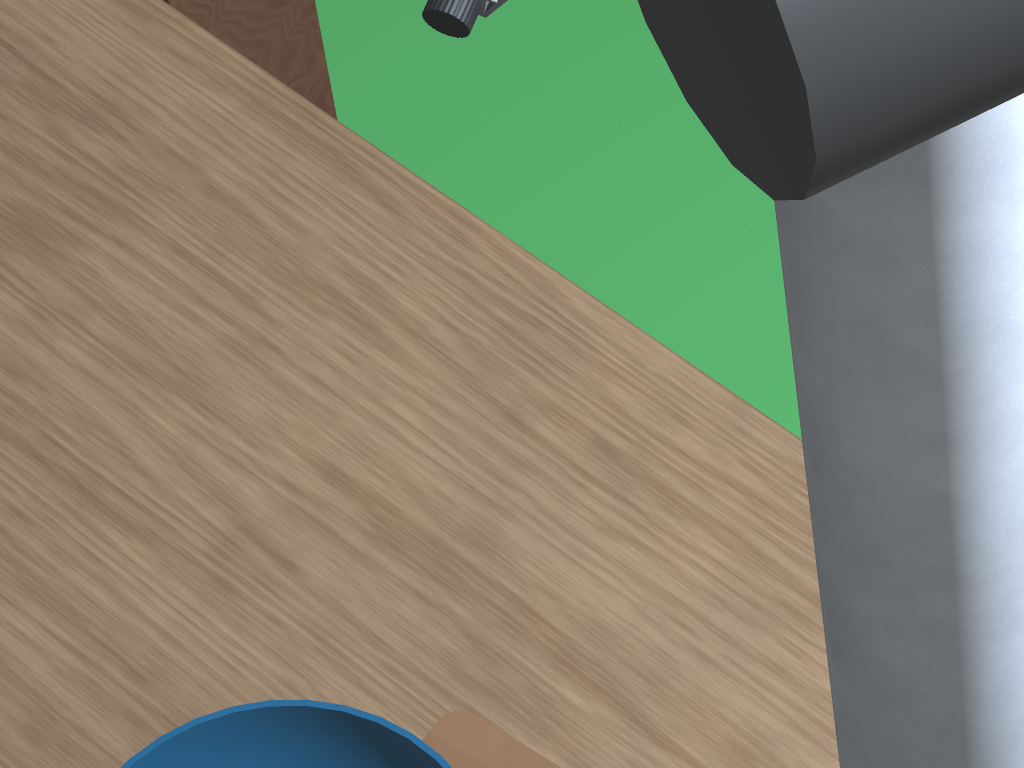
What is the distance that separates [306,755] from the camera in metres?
1.505

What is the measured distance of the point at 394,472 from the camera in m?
1.632

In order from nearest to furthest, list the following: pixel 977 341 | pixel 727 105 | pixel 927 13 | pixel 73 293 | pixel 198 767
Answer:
pixel 927 13 → pixel 727 105 → pixel 977 341 → pixel 198 767 → pixel 73 293

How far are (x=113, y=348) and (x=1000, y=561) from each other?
74.1cm

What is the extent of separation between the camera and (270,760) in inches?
59.31

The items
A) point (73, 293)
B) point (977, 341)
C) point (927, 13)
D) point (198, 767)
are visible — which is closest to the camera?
point (927, 13)

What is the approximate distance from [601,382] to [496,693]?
17.1 cm

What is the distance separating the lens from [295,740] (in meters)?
1.500

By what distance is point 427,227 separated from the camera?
1706 mm

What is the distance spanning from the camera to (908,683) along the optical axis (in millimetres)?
1073

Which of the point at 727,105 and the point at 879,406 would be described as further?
the point at 879,406

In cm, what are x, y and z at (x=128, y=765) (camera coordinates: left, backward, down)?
(16.3, -147.4, 16.2)

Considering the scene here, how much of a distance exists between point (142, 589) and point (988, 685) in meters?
0.624

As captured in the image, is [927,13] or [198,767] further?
[198,767]

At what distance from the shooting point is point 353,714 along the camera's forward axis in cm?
148.0

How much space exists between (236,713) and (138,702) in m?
0.104

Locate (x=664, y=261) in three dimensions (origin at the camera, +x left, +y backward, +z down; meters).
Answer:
(-0.121, -2.759, -0.097)

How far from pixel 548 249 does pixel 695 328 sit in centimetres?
14.1

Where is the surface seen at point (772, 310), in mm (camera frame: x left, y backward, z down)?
(-205, -2726, -58)

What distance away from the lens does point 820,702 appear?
1.551 m

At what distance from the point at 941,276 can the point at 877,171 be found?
0.144 ft

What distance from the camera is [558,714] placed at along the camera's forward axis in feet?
5.108

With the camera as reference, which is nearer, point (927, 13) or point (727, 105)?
point (927, 13)
